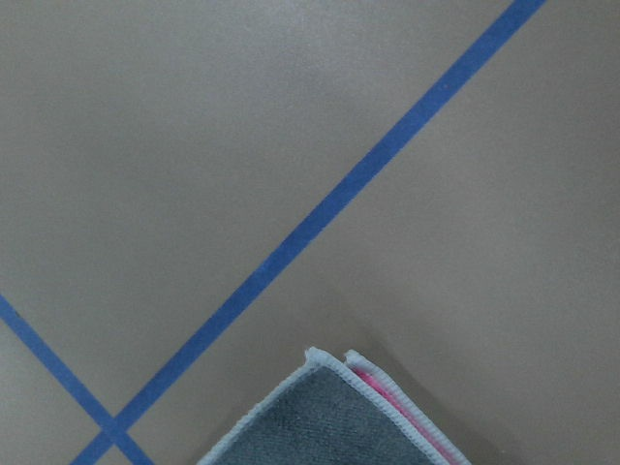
[request] Compare pixel (54, 266) with pixel (608, 325): which one is closer to the camera?
A. pixel (54, 266)
B. pixel (608, 325)
[reply] B
[request] Which sits closer to the camera, pixel (381, 254) or pixel (18, 366), in this frame?
A. pixel (18, 366)
B. pixel (381, 254)
[reply] B
[request] How far from the camera would you say pixel (74, 241) is?
A. 36.1 cm
B. 24.2 cm
[reply] B
[request] dist pixel (74, 241) to pixel (381, 254)?
A. 16.5 cm
B. 11.2 cm
[reply] A
[request] Pixel (608, 325) to pixel (54, 266), how far?
A. 27.7 cm
B. 59.9 cm
[reply] A
[request] Tell me the distance from the viewpoint to pixel (127, 132).
A. 23.4 cm
B. 40.1 cm
[reply] A
